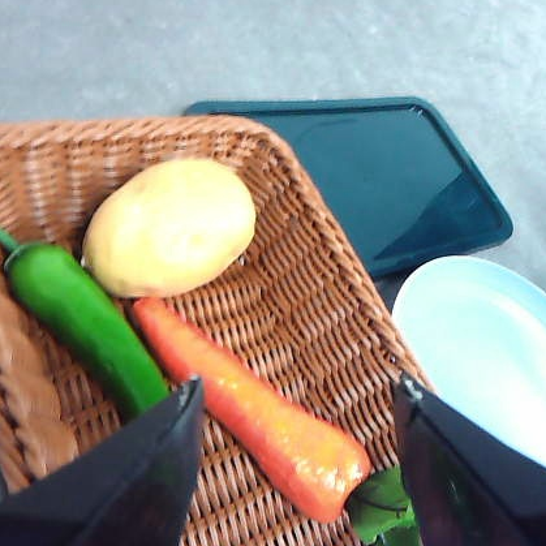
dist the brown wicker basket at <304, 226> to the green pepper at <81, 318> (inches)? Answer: 5.3 inches
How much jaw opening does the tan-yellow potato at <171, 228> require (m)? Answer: 0.063 metres
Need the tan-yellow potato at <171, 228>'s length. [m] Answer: 0.089 metres
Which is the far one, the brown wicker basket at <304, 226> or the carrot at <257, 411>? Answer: the brown wicker basket
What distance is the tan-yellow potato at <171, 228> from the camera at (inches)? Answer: 11.0 inches
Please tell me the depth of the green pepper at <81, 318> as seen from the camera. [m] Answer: 0.265 metres
